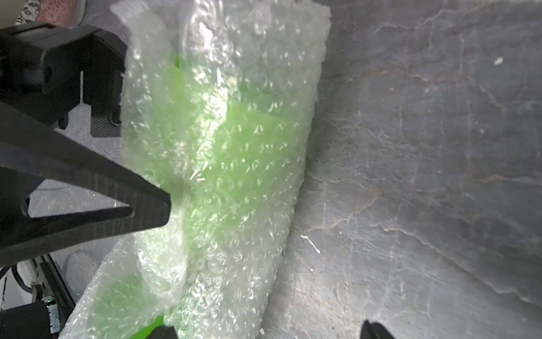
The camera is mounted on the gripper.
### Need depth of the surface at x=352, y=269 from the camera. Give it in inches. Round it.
6 inches.

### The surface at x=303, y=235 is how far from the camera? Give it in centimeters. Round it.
18 centimeters.

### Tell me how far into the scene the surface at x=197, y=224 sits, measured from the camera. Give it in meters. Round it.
0.15 meters.

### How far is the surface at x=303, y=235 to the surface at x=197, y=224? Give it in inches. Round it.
3 inches.

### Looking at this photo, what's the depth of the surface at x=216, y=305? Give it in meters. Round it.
0.16 meters.

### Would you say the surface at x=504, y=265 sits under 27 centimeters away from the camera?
Yes.

